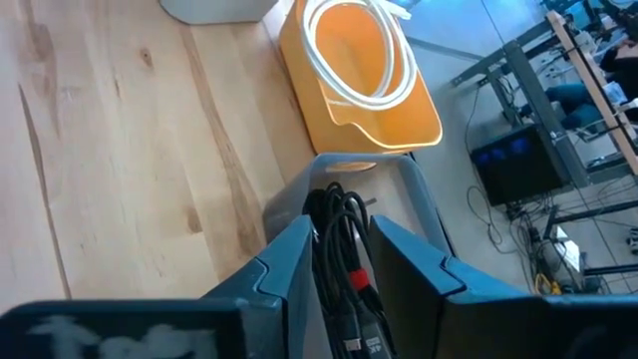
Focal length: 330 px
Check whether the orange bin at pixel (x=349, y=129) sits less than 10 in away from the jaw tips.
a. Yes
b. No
a
